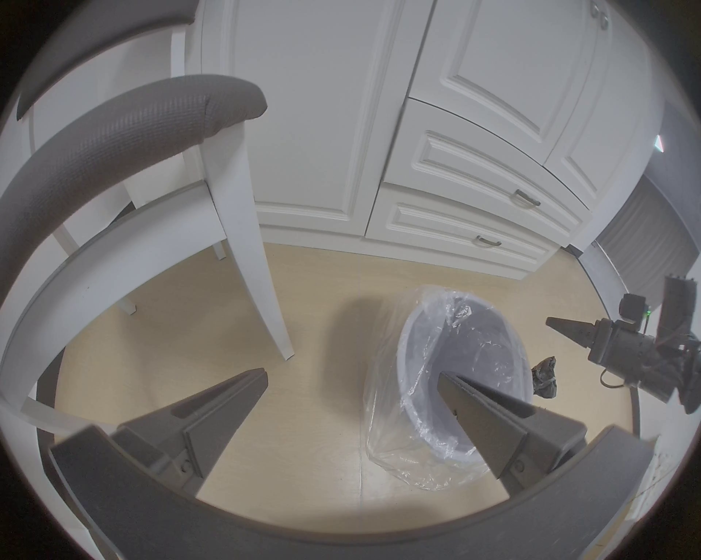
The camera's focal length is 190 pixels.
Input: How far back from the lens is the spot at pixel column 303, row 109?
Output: About 0.276m from the camera.
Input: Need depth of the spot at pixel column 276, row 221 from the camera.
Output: I'd estimate 0.496m.
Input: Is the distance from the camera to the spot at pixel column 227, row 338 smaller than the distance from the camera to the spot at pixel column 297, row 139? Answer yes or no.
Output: No.
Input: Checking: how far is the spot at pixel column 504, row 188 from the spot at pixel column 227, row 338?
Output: Roughly 0.765m in a straight line.
